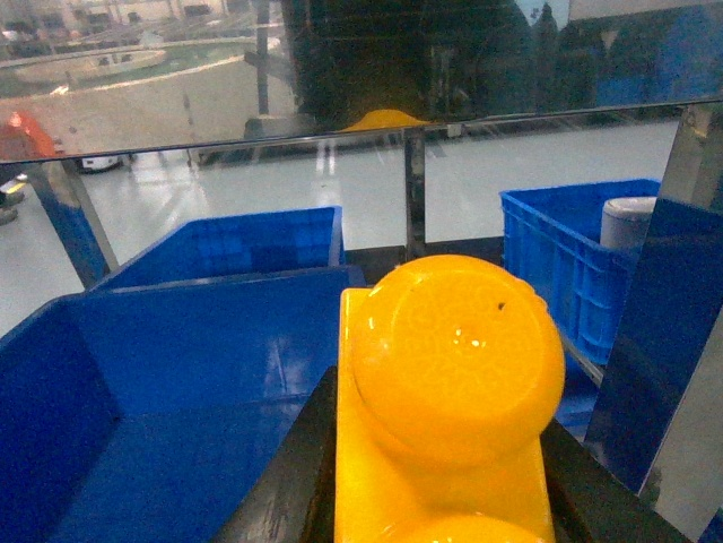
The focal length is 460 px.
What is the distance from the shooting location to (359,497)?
2.57 inches

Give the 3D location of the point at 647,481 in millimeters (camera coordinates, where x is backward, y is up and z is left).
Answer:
(-172, -76, -106)

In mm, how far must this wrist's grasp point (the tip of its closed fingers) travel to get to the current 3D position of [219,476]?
451

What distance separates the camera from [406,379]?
0.198 ft

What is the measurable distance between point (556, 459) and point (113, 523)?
1.669ft

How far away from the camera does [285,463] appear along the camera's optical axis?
0.07 metres

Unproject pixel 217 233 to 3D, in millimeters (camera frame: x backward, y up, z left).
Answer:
(-961, 102, 325)

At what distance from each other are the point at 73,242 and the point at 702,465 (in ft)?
3.42

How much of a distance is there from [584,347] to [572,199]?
0.44 metres

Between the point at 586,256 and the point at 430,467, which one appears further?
the point at 586,256

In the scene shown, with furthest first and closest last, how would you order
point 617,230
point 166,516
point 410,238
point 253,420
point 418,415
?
1. point 410,238
2. point 617,230
3. point 253,420
4. point 166,516
5. point 418,415

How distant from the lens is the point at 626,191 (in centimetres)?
94.2

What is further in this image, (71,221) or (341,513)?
(71,221)

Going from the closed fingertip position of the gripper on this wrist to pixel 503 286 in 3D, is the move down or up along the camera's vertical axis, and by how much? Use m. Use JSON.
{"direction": "up", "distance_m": 0.022}

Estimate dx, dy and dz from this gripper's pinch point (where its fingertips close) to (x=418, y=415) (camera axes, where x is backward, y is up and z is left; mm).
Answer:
(40, 5, 2)

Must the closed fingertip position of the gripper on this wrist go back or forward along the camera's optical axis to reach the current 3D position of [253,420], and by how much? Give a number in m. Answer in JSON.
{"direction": "forward", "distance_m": 0.443}

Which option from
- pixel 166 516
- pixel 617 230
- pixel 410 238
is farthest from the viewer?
pixel 410 238

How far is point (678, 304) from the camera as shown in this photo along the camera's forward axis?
0.476 feet

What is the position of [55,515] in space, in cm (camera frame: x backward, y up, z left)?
(-44.8, -23.3, 31.2)

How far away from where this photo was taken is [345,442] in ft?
0.23

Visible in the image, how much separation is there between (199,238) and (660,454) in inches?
36.91

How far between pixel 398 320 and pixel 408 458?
21mm

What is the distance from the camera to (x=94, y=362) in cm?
54.6

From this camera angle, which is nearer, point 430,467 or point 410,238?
point 430,467

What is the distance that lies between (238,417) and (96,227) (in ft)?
1.95

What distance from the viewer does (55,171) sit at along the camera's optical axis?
2.710 feet

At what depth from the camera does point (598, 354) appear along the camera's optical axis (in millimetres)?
603
